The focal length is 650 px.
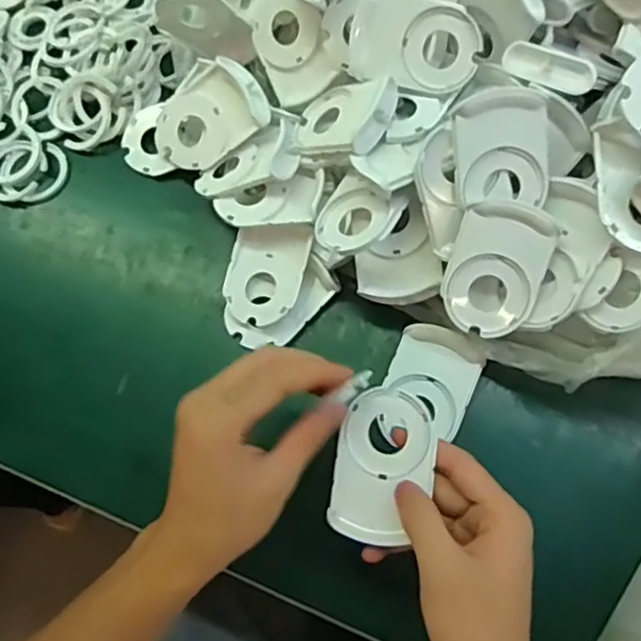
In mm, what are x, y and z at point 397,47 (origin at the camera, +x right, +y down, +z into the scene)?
(52, -183, 424)

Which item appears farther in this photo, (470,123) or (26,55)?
(26,55)

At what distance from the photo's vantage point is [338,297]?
1.550 feet

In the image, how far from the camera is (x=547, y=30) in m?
0.407

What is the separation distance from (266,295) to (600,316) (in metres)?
0.224

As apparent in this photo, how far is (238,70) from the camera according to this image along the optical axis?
46.5 cm

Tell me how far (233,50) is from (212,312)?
212 mm

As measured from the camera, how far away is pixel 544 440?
42.7 centimetres

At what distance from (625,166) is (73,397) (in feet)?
1.293

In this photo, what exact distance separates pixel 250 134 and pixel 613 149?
253 mm

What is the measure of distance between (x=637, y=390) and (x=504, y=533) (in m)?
0.171

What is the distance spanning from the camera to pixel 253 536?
357mm

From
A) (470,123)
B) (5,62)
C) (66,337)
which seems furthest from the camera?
(5,62)

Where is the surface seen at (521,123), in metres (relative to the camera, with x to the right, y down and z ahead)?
(0.120, -0.118, 0.376)

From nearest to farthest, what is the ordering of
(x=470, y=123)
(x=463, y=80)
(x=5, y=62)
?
(x=470, y=123)
(x=463, y=80)
(x=5, y=62)

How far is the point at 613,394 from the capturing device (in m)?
0.435

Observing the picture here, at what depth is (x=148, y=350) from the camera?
469 mm

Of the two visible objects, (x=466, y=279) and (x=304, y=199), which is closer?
(x=466, y=279)

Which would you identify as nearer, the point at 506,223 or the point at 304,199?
the point at 506,223

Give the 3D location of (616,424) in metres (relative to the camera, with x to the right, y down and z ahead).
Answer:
(0.201, 0.070, 0.428)

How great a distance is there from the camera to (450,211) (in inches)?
15.68

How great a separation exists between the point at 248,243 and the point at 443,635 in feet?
0.932

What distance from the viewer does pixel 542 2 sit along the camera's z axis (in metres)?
0.395
